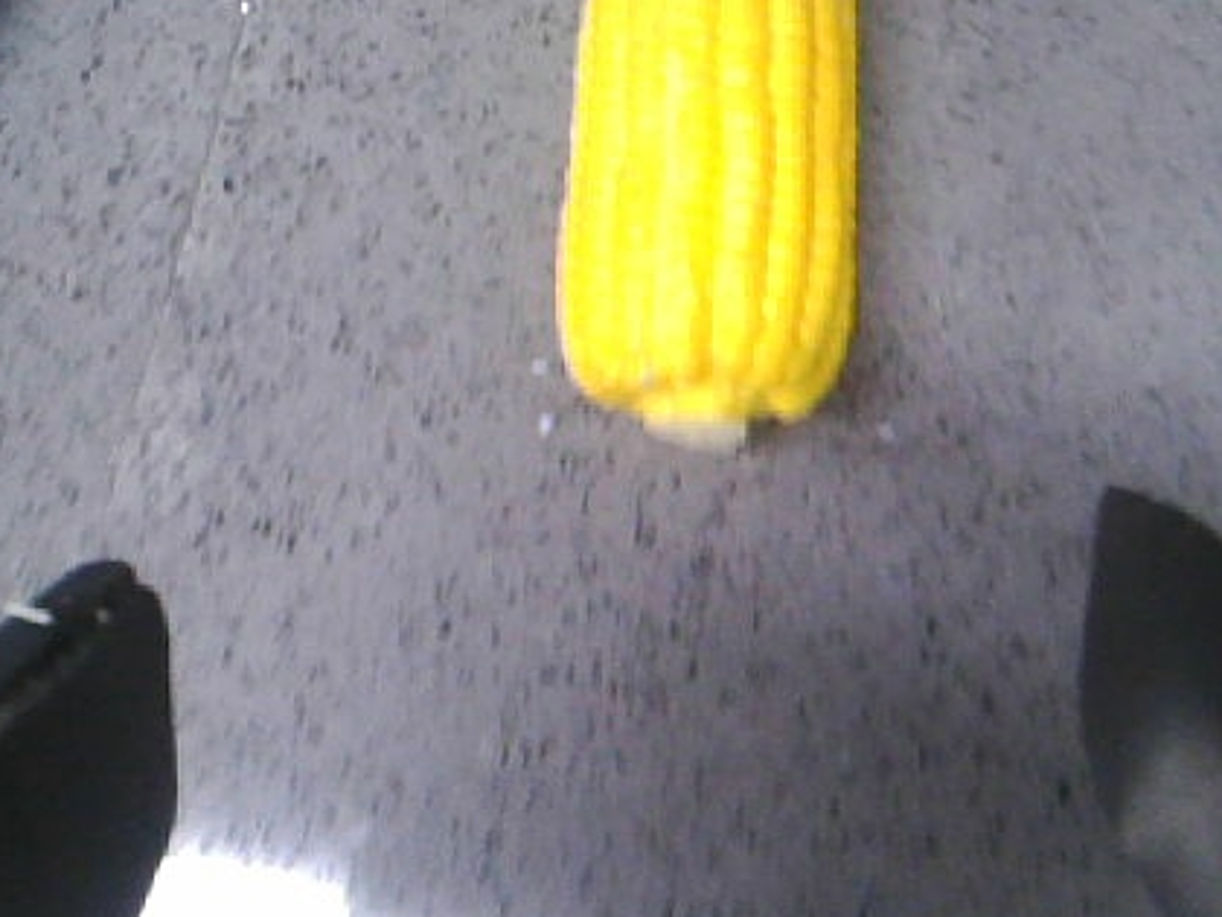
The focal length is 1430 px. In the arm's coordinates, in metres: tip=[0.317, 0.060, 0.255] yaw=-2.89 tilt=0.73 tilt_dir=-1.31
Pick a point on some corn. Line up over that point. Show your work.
Corn: at (714, 149)
Going straight down, the gripper lands at: (658, 747)
Error right in the picture ~ 0.012 m
Error up in the picture ~ 0.091 m
Picture right, in the arm's axes = (cos(yaw), sin(yaw)) = (cos(-2.89), sin(-2.89)) = (-0.969, -0.249)
Picture up, in the arm's axes = (-sin(yaw), cos(yaw)) = (0.249, -0.969)
Move = error right * picture right + error up * picture up = 0.012 * (-0.969, -0.249) + 0.091 * (0.249, -0.969) = (0.011, -0.091) m
New position = tip + move = (0.317, 0.060) + (0.011, -0.091) = (0.328, -0.031) m
Length of the move = sqrt(0.011**2 + (-0.091)**2) = 0.092 m
Lined up already (within 0.02 m)? 0.092 >= 0.02, so no
